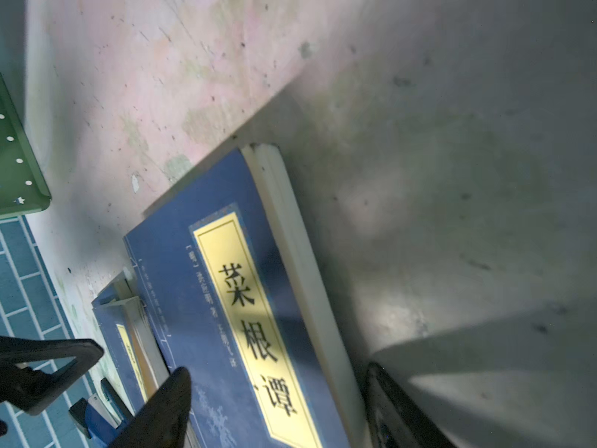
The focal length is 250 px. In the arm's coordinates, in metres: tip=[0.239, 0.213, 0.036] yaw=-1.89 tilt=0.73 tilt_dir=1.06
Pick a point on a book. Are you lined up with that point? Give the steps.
Book: at (234, 296)
Going straight down, the gripper lands at: (270, 378)
Error right in the picture ≈ -0.016 m
Error up in the picture ≈ 0.027 m
Picture right, in the arm's axes = (cos(yaw), sin(yaw)) = (cos(-1.89), sin(-1.89)) = (-0.314, -0.949)
Picture up, in the arm's axes = (-sin(yaw), cos(yaw)) = (0.949, -0.314)
Move = error right × picture right + error up × picture up = -0.016 × (-0.314, -0.949) + 0.027 × (0.949, -0.314) = (0.031, 0.007) m
New position = tip + move = (0.239, 0.213) + (0.031, 0.007) = (0.270, 0.220) m
Distance to move = √(0.031² + 0.007²) = 0.032 m
Lined up (within 0.02 m)? 0.032 ≥ 0.02, so no
